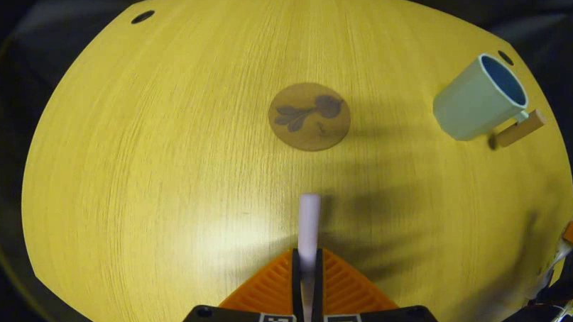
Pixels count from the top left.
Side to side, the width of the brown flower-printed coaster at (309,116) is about 76 mm.
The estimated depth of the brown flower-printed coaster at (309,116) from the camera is 205 mm.
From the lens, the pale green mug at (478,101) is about 164 mm away.
